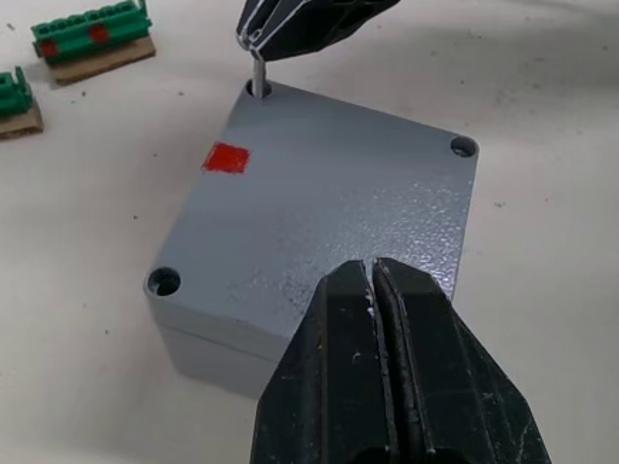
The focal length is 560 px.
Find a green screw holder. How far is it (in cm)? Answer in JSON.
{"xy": [90, 33], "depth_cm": 22.7}
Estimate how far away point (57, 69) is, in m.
0.229
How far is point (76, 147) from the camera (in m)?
0.217
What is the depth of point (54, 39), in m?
0.221
